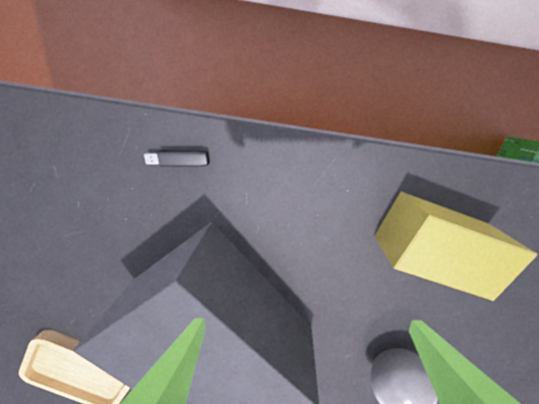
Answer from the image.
Looking down the gripper's axis, the fingertips are behind the box @ column 237, row 346 by 6 centimeters.
Looking down the gripper's axis, the fingertips are behind the block @ column 450, row 247 by 9 centimeters.
Looking down the gripper's axis, the fingertips are behind the plug by 14 centimeters.
